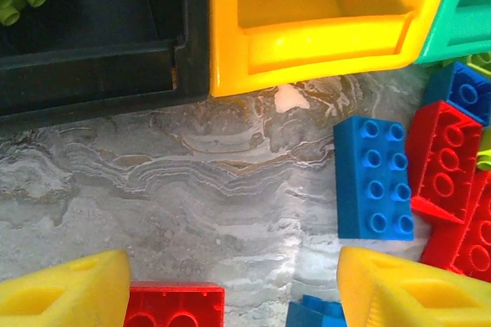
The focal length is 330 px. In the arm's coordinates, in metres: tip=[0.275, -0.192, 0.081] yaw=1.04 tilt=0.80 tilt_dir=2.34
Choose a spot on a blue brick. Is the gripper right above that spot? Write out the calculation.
Blue brick: pixel (315, 320)
Spot straight below the gripper: (194, 260)
Gap right in the picture ≈ 0.047 m
Gap up in the picture ≈ -0.023 m
Picture right, in the arm's axes = (cos(yaw), sin(yaw)) = (cos(1.04), sin(1.04)) = (0.506, 0.862)
Picture up, in the arm's axes = (-sin(yaw), cos(yaw)) = (-0.862, 0.506)
Move = gap right × picture right + gap up × picture up = 0.047 × (0.506, 0.862) + (-0.023) × (-0.862, 0.506) = (0.044, 0.029) m
Goal = tip + move = (0.275, -0.192) + (0.044, 0.029) = (0.319, -0.163) m
Distance to move = √(0.044² + 0.029²) = 0.053 m
Lined up (within 0.02 m)? 0.053 ≥ 0.02, so no
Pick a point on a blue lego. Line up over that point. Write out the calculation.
Blue lego: pixel (370, 160)
Spot straight below the gripper: (194, 260)
Gap right in the picture ≈ 0.086 m
Gap up in the picture ≈ 0.049 m
Picture right, in the arm's axes = (cos(yaw), sin(yaw)) = (cos(1.04), sin(1.04)) = (0.506, 0.862)
Picture up, in the arm's axes = (-sin(yaw), cos(yaw)) = (-0.862, 0.506)
Move = gap right × picture right + gap up × picture up = 0.086 × (0.506, 0.862) + 0.049 × (-0.862, 0.506) = (0.001, 0.099) m
Goal = tip + move = (0.275, -0.192) + (0.001, 0.099) = (0.276, -0.093) m
Distance to move = √(0.001² + 0.099²) = 0.099 m
Lined up before moving (within 0.02 m)? 0.099 ≥ 0.02, so no
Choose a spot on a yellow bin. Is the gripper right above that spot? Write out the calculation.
Yellow bin: pixel (354, 8)
Spot straight below the gripper: (194, 260)
Gap right in the picture ≈ 0.092 m
Gap up in the picture ≈ 0.148 m
Picture right, in the arm's axes = (cos(yaw), sin(yaw)) = (cos(1.04), sin(1.04)) = (0.506, 0.862)
Picture up, in the arm's axes = (-sin(yaw), cos(yaw)) = (-0.862, 0.506)
Move = gap right × picture right + gap up × picture up = 0.092 × (0.506, 0.862) + 0.148 × (-0.862, 0.506) = (-0.081, 0.154) m
Goal = tip + move = (0.275, -0.192) + (-0.081, 0.154) = (0.194, -0.038) m
Distance to move = √((-0.081)² + 0.154²) = 0.174 m
Lined up (within 0.02 m)? 0.174 ≥ 0.02, so no
